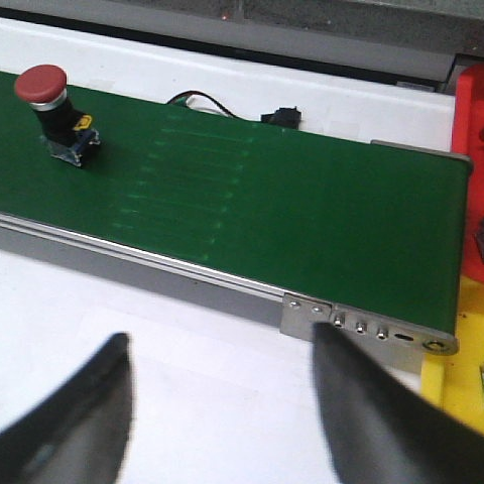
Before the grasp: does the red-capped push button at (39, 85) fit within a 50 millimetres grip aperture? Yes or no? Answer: yes
